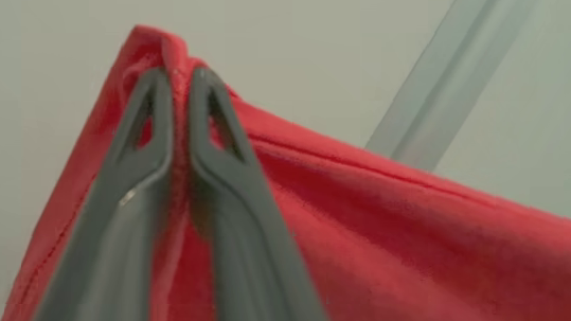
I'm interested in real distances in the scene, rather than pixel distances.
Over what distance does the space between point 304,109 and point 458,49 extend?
14.8cm

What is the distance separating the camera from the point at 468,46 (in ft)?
1.58

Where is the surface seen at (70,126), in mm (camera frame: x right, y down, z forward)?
(-156, -22, 363)

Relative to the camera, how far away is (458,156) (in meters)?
0.51

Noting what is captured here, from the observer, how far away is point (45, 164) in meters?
0.36

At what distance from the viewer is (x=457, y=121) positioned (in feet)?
1.63

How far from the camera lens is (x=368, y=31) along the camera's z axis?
0.44 meters

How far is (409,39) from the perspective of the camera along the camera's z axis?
456 millimetres

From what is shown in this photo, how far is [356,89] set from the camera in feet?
1.47

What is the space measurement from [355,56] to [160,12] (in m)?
0.17

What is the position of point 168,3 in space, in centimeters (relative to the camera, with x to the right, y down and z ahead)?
(-8.2, -11.3, 36.0)

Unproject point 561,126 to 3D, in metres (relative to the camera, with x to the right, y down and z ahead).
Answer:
(0.246, -0.035, 0.539)

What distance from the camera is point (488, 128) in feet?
1.68

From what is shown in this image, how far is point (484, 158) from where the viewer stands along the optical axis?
0.52m
